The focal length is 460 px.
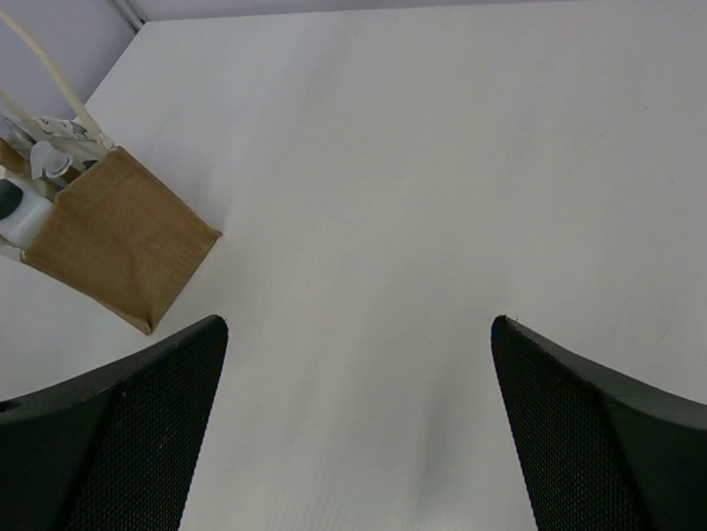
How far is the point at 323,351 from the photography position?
1.401ft

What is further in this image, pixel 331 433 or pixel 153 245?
pixel 153 245

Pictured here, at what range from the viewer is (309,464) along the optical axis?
0.381 meters

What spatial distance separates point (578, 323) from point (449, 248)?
0.132 metres

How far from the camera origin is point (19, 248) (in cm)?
39.0

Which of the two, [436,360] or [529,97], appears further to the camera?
[529,97]

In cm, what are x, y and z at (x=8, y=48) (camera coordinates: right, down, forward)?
(-50.5, -31.8, 67.8)

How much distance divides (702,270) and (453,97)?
309 millimetres

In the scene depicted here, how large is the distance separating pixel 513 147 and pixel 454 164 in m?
0.062

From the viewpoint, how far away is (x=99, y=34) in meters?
0.793

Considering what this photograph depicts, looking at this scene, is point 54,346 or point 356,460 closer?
point 356,460

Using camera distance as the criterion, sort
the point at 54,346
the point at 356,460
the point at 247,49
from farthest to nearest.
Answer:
the point at 247,49
the point at 54,346
the point at 356,460

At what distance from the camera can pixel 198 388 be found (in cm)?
12.7

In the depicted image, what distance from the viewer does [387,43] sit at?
0.606m

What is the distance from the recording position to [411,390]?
38.5 centimetres

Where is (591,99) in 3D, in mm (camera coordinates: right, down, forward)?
(248, -173, 468)

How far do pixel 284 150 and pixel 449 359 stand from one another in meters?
0.332

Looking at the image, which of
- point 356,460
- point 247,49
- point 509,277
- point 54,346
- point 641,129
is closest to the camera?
point 356,460

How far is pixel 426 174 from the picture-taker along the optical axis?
48.6cm

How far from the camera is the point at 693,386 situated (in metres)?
0.324

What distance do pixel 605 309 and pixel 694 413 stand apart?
1.102ft

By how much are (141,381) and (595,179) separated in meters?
0.441

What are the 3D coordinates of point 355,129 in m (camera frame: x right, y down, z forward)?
(0.003, -0.162, 0.549)
